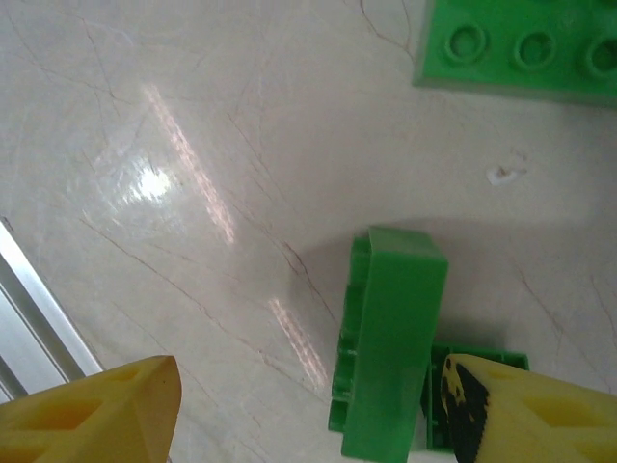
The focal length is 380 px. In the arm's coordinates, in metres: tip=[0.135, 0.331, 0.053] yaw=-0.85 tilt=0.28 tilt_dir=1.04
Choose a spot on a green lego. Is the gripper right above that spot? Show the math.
Green lego: at (388, 338)
Spot straight below the gripper: (320, 309)
Gap right in the image ≈ 0.019 m
Gap up in the image ≈ 0.006 m (measured in the arm's xy plane; from this camera angle, the point appears below the landing spot)
Image right, in the arm's axes = (cos(yaw), sin(yaw)) = (cos(-0.85), sin(-0.85)) = (0.660, -0.751)
Image up, in the arm's axes = (-sin(yaw), cos(yaw)) = (0.751, 0.660)
Move = gap right × image right + gap up × image up = 0.019 × (0.660, -0.751) + 0.006 × (0.751, 0.660) = (0.017, -0.010) m
Target = tip + move = (0.135, 0.331) + (0.017, -0.010) = (0.152, 0.321) m
Distance to move = √(0.017² + (-0.010)²) = 0.01972 m
Lined up (within 0.02 m)? 0.01972 < 0.02, so yes
